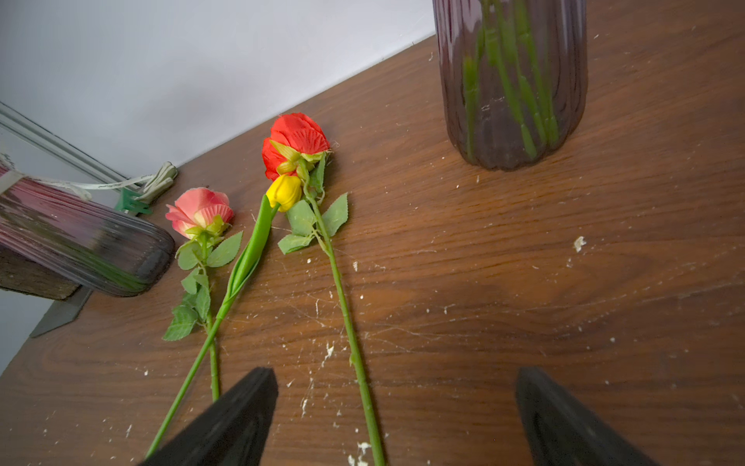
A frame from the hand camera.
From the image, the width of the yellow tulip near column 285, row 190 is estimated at 46 mm.
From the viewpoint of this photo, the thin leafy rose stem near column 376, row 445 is 157 mm away.
